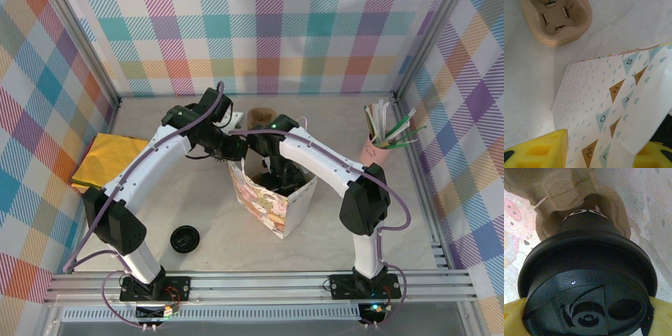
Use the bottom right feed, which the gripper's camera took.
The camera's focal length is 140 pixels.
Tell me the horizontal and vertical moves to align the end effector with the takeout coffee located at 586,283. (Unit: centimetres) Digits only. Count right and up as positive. (-0.1, 3.2)
